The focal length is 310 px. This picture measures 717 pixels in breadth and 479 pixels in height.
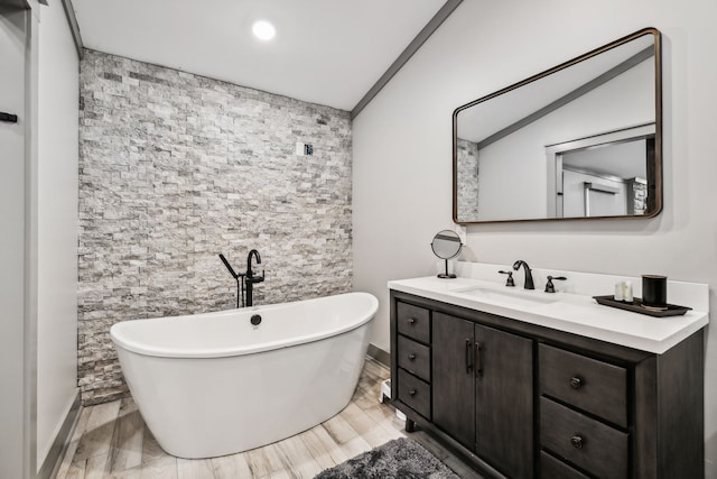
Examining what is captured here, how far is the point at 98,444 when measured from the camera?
70.9 inches

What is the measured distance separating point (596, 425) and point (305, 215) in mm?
2570

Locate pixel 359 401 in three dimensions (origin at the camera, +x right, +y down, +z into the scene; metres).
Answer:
(0.00, 1.18, 2.24)

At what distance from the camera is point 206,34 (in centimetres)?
219

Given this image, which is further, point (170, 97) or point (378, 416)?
point (170, 97)

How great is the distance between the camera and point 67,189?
6.25 ft

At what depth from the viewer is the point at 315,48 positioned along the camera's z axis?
2.43 m

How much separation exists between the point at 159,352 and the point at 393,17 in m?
2.61

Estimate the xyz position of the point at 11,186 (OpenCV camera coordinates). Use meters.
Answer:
(-1.42, -0.22, 1.26)

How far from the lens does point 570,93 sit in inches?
61.3

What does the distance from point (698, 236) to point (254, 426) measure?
7.38 ft

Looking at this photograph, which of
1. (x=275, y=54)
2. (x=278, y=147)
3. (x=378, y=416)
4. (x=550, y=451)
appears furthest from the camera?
(x=278, y=147)

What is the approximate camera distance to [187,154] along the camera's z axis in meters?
2.51

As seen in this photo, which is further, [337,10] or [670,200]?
[337,10]

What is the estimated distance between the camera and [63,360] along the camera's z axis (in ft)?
5.96

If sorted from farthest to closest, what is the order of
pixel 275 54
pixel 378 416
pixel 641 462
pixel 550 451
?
1. pixel 275 54
2. pixel 378 416
3. pixel 550 451
4. pixel 641 462

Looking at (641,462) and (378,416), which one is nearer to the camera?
(641,462)

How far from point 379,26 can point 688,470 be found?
9.40 feet

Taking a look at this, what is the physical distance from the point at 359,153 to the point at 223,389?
2.45 m

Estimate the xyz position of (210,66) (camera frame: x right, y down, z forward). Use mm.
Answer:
(-1202, -1397, 2490)

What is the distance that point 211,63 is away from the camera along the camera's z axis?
2.46 meters

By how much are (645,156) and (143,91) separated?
3.16 m

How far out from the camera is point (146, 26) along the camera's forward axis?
81.7 inches
